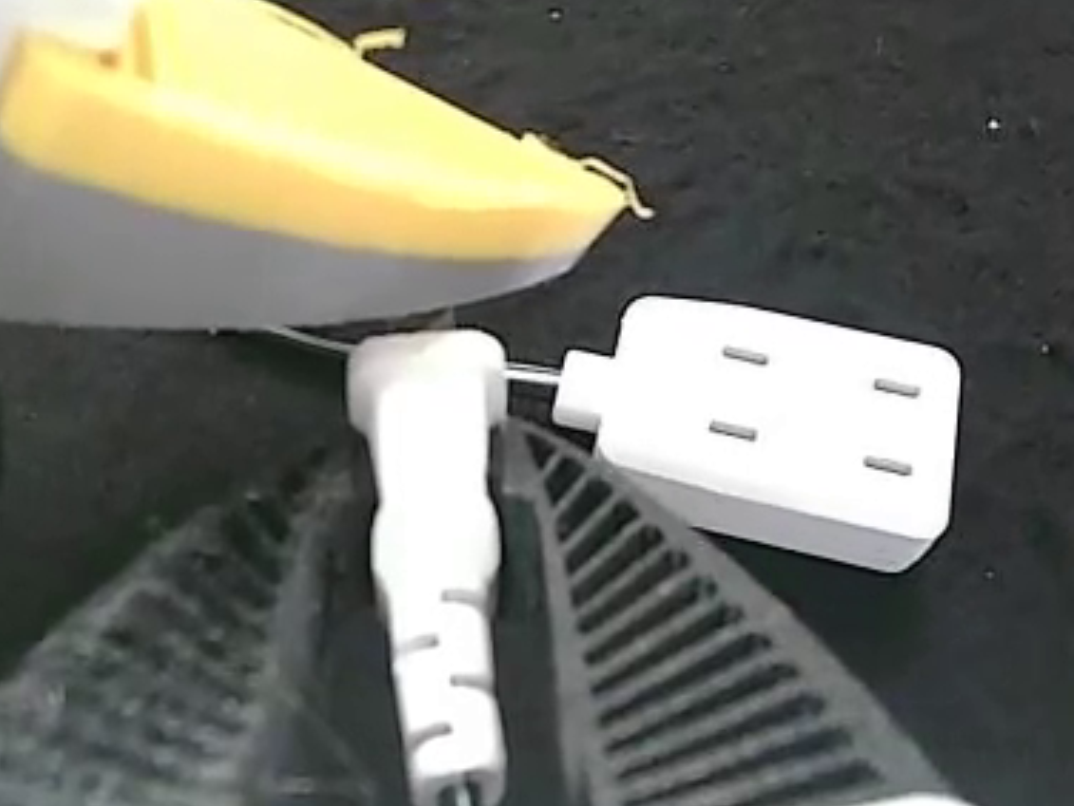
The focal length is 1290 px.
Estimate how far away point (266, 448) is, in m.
0.20
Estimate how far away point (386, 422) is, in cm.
11.6
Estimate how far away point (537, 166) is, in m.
0.12
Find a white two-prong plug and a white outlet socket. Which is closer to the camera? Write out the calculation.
White two-prong plug: at (434, 548), depth ≈ 11.0 cm
White outlet socket: at (764, 422), depth ≈ 18.0 cm
Compare the depths: 11.0 < 18.0
Closer to the camera: white two-prong plug
